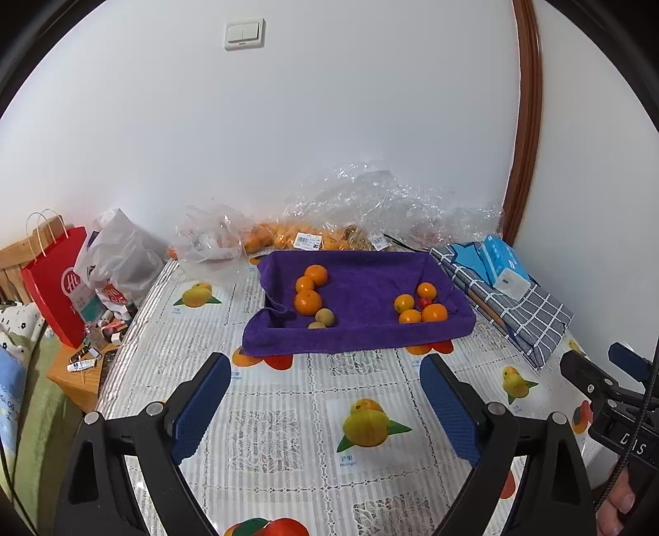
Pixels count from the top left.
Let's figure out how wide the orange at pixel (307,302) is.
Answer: The orange at pixel (307,302) is roughly 41 millimetres across.
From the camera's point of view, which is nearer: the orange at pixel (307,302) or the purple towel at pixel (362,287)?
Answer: For the orange at pixel (307,302) versus the purple towel at pixel (362,287), closer to the camera is the orange.
